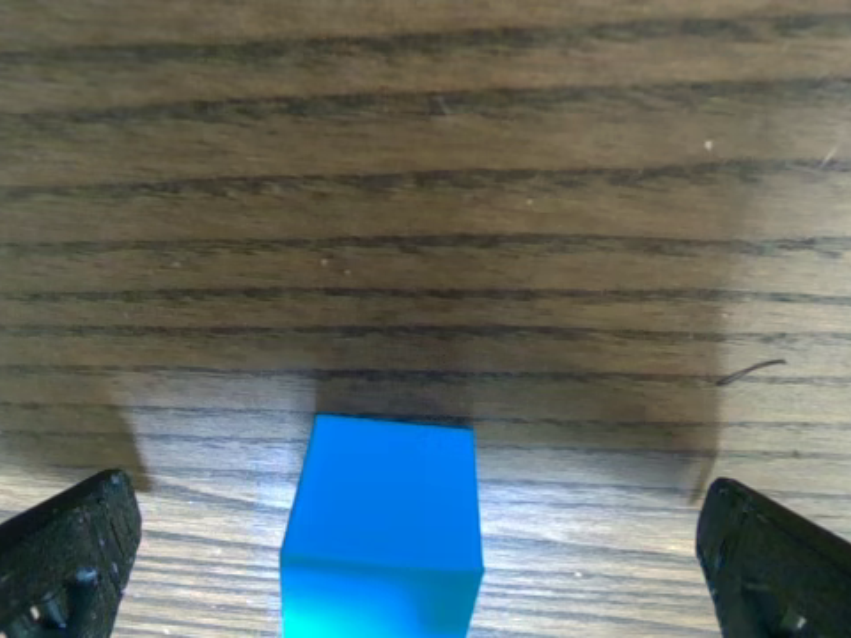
[INFO] the blue cube @ x=383, y=555 sideways correction (millimetres; use signs: + is right): -4
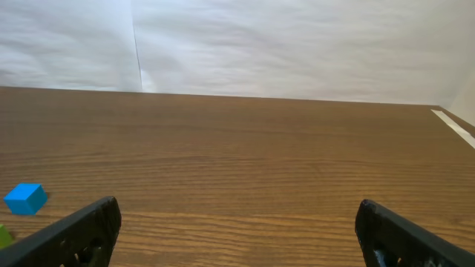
[INFO] the blue cube @ x=25, y=199 sideways correction (millimetres; positive means right): -254
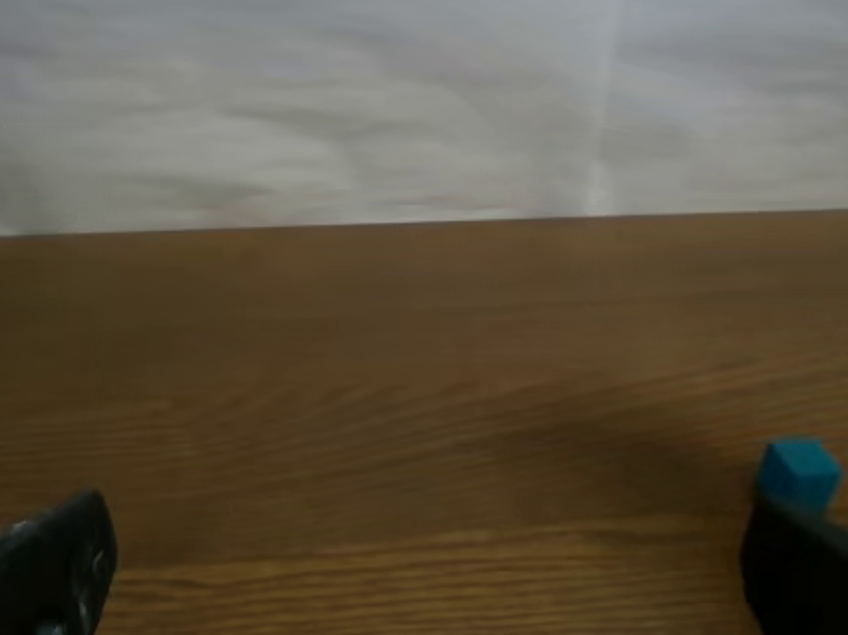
[INFO] the blue cube @ x=801, y=474 sideways correction (millimetres; count right as positive): +174
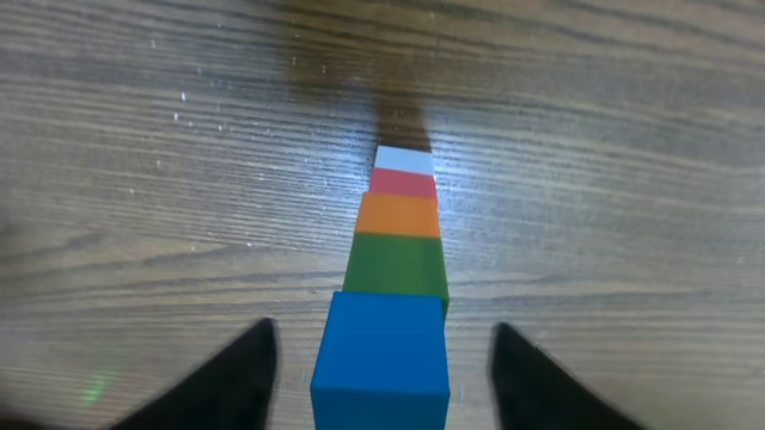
[INFO] the white strip @ x=404, y=160 sideways correction (millimetres; use signs: + is right): +8
